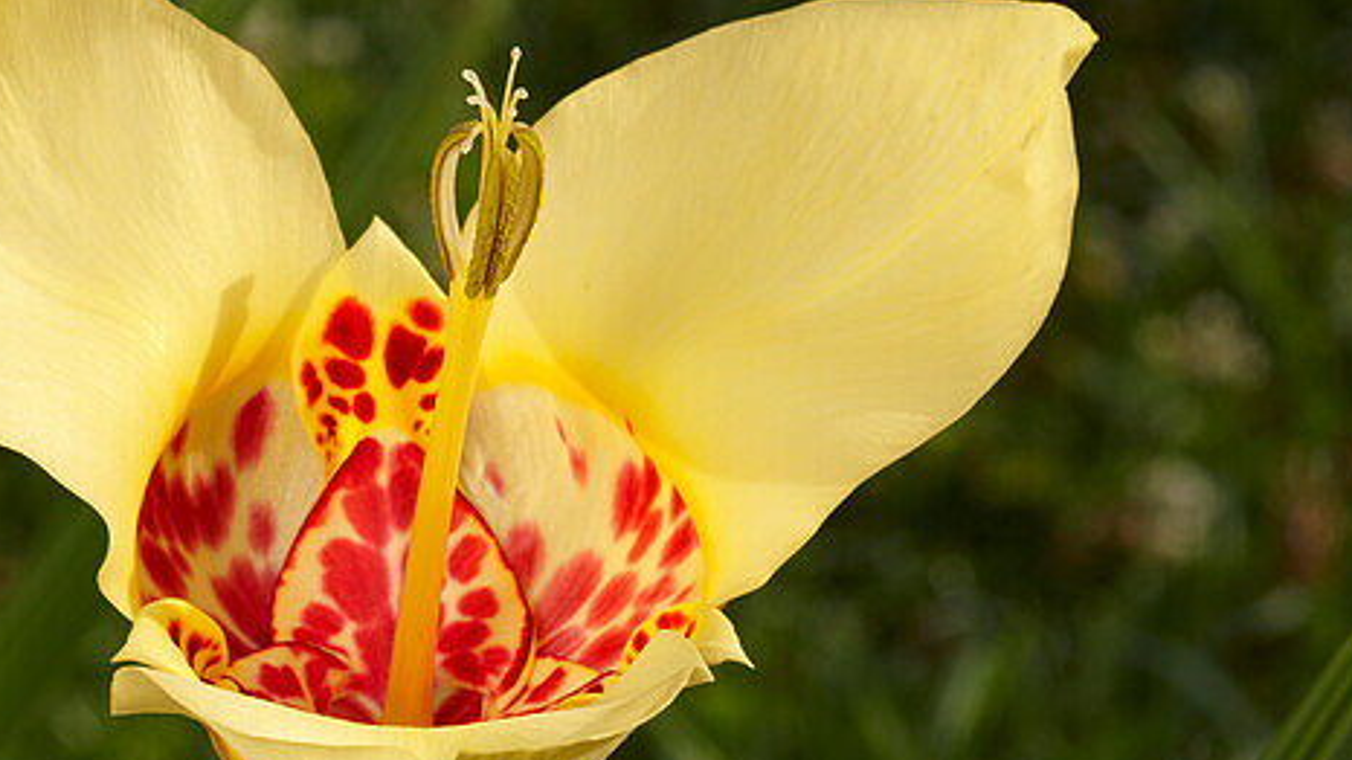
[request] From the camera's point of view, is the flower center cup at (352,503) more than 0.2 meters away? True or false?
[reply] True
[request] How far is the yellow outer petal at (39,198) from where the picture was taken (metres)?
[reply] About 0.378 meters
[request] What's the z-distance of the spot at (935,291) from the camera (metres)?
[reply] About 0.381 meters
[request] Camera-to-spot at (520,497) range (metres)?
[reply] About 0.424 meters
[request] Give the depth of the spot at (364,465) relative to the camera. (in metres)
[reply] About 0.423 meters
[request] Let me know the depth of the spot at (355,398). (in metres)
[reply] About 0.419 meters
